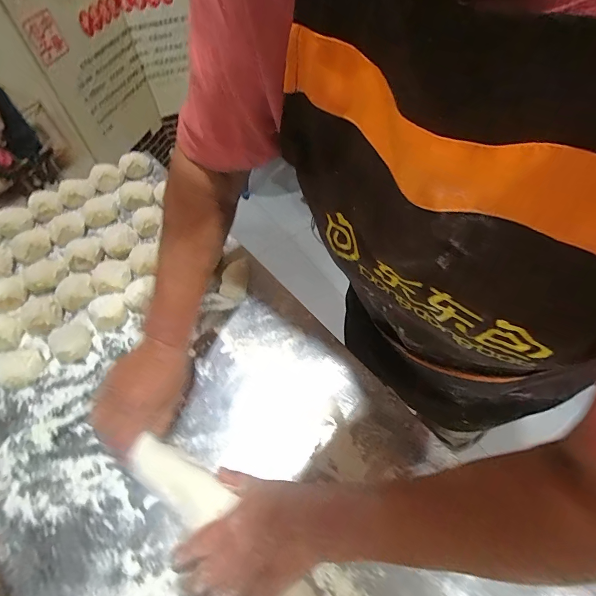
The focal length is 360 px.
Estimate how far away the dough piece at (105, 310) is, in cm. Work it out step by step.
Opposite edges: (87, 311), (127, 311)
Physical size ≈ 5.7 cm
Size in pixels = 127 − 87 = 40 px
Depth = focal length × physical size / size in pixels = 360 × 5.7 / 40 = 51.3 cm
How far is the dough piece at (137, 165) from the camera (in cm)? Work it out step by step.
Opposite edges: (118, 165), (152, 165)
Physical size ≈ 6.2 cm
Size in pixels = 152 − 118 = 34 px
Depth = focal length × physical size / size in pixels = 360 × 6.2 / 34 = 65.6 cm
